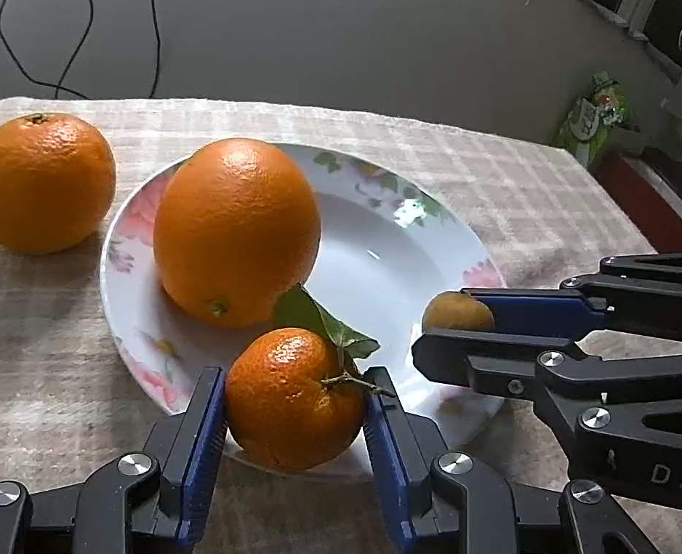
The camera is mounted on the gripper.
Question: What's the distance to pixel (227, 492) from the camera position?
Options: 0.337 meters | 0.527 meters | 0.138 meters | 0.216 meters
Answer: 0.138 meters

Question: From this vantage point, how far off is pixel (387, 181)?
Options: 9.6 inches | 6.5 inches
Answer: 9.6 inches

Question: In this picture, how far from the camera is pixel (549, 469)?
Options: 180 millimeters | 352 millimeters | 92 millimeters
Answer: 180 millimeters

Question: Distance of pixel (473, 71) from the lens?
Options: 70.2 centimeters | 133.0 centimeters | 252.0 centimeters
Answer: 70.2 centimeters

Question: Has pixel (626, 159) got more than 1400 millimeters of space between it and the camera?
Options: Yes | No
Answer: No

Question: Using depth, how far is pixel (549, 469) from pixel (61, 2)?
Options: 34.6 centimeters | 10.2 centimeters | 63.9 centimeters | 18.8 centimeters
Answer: 63.9 centimeters

